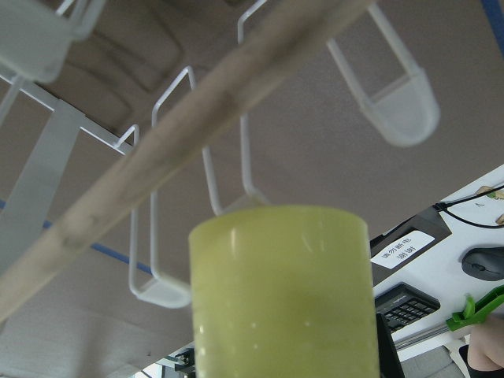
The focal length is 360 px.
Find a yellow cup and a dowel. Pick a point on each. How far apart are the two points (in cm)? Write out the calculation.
Yellow cup: at (284, 305), depth ≈ 9.0 cm
Dowel: at (294, 31), depth ≈ 7.7 cm
Gap across the image ≈ 6.2 cm
Depth gap = 9.0 - 7.7 = 1.3 cm
Straight-line distance = √(gap across the image² + depth gap²) = √(6.2² + 1.3²) = 6.3 cm
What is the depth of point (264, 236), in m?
0.095
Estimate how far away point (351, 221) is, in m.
0.106
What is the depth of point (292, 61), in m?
0.081
